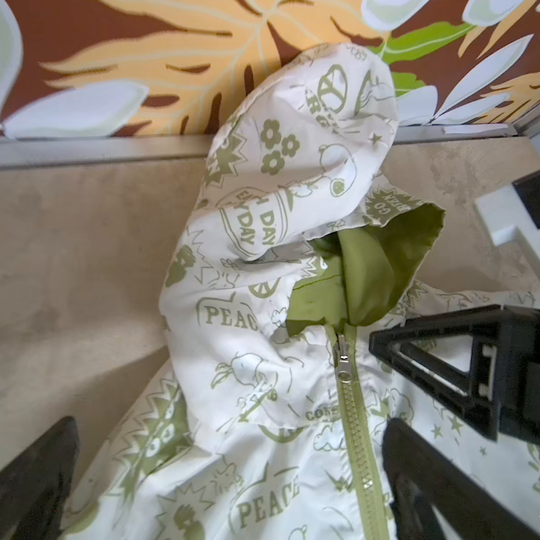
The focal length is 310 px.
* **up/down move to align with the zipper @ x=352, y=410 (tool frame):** Down: 9cm.
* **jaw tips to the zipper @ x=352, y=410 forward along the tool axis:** 8cm.
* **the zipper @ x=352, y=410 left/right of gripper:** Right.
